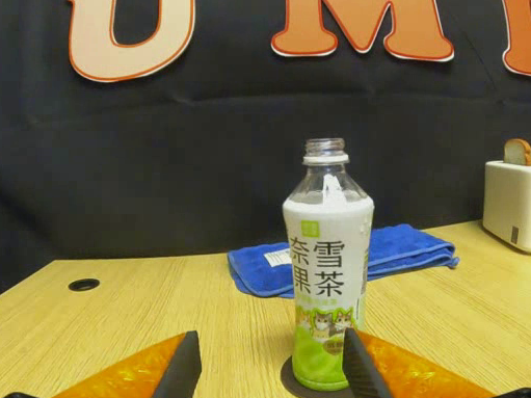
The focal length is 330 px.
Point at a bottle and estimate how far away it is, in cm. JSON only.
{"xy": [330, 206], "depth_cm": 19.8}
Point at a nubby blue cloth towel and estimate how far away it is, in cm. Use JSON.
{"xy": [404, 247], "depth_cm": 50.6}
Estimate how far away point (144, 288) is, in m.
0.477
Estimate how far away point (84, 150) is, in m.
0.605
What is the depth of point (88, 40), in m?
0.568
